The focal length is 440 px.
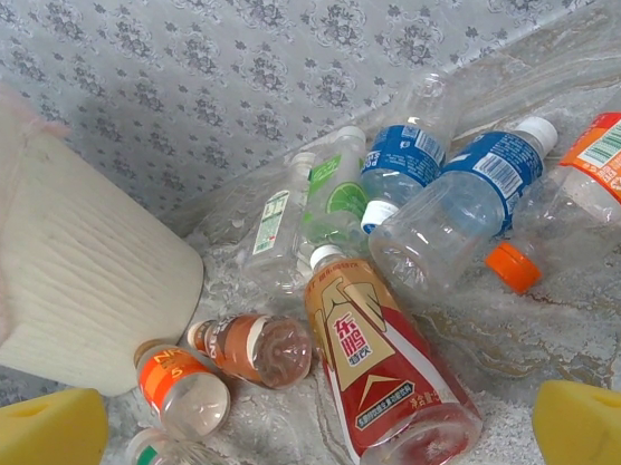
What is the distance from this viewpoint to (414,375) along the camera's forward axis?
22.5 centimetres

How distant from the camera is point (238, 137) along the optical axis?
652 mm

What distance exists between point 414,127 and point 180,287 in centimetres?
32.7

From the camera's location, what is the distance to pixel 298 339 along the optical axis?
1.120 ft

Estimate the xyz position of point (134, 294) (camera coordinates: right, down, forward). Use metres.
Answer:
(-0.190, 0.068, 0.471)

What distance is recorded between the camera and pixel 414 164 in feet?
1.135

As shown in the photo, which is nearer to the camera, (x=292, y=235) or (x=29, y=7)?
(x=292, y=235)

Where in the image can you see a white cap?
(324, 255)

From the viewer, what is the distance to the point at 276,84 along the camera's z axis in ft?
1.859

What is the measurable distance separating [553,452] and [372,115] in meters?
0.478

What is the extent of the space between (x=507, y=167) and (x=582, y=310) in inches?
3.83

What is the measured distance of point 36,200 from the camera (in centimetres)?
40.7

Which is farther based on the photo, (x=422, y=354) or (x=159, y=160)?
(x=159, y=160)

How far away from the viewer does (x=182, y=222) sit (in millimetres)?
721

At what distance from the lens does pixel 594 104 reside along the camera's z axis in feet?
1.081

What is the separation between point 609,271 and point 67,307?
454 mm

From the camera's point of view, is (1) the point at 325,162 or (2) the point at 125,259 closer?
(1) the point at 325,162

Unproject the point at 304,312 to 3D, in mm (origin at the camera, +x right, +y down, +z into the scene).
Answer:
(-6, 75, 404)

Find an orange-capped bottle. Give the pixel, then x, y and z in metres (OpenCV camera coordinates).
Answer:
(588, 181), at (0.152, -0.028, 0.235)
